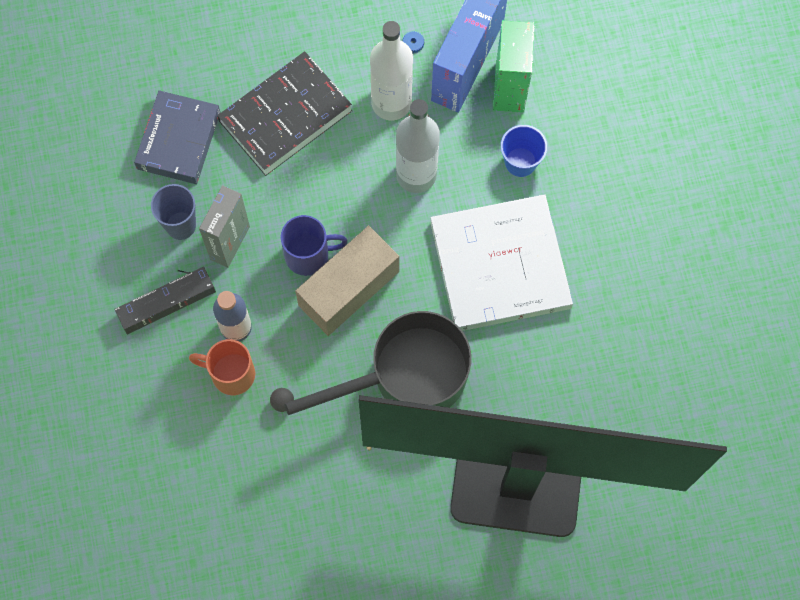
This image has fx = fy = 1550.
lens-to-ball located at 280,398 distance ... 272 cm
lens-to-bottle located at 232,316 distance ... 267 cm
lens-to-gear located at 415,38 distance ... 296 cm
